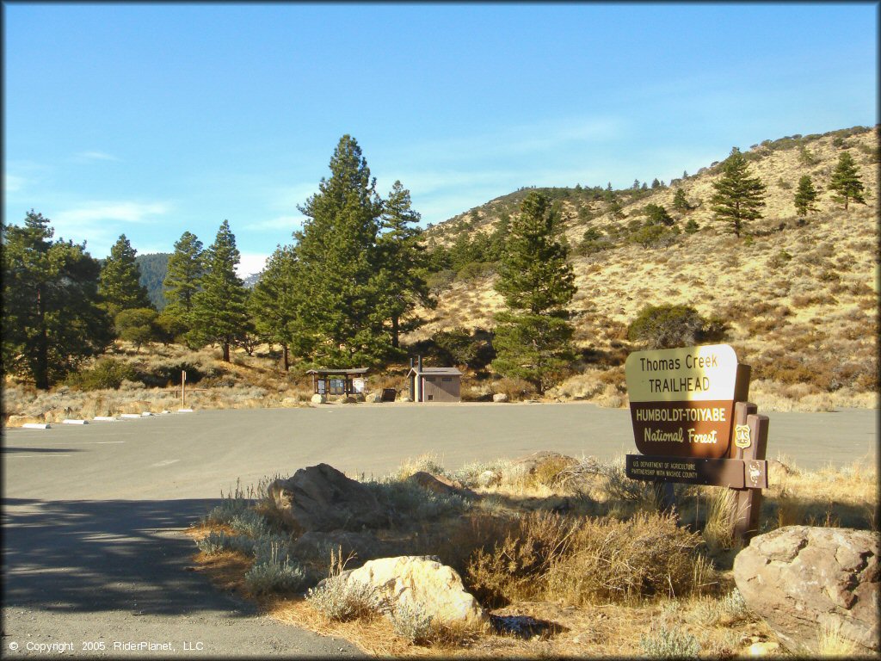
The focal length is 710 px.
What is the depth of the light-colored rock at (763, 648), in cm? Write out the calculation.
Endpoints: (746, 649), (780, 649)
Real span ≈ 24.3 cm
Apparent span = 780 - 746 = 34 px
Depth = focal length × real span / apparent span = 710 × 24.3 / 34 = 507.4 cm
